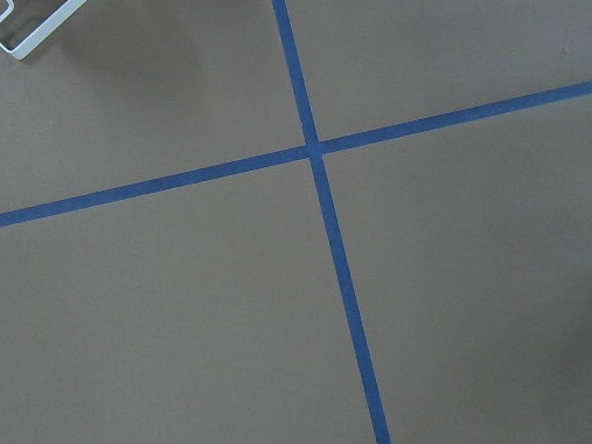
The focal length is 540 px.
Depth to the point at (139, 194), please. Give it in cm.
40.7
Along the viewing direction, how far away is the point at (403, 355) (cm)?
39.8
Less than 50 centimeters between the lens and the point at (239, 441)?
yep
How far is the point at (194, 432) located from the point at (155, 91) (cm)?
25.4
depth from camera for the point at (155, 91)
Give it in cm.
41.4
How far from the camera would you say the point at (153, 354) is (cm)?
39.8
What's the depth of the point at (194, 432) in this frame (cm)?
39.3
